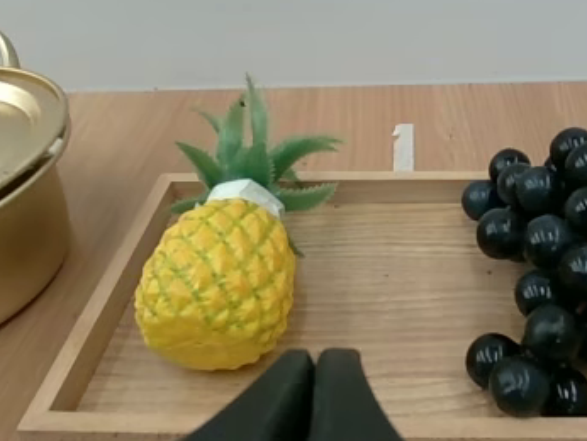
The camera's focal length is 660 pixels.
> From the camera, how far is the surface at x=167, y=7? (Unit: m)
Looks like 0.468 metres.
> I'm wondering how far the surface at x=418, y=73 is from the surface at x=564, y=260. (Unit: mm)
About 269 millimetres apart.
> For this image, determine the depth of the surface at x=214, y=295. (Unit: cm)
Approximately 23.6 centimetres.
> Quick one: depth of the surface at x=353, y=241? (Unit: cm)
32.6 centimetres.
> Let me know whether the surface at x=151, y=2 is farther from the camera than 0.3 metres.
Yes
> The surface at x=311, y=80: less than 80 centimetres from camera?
Yes
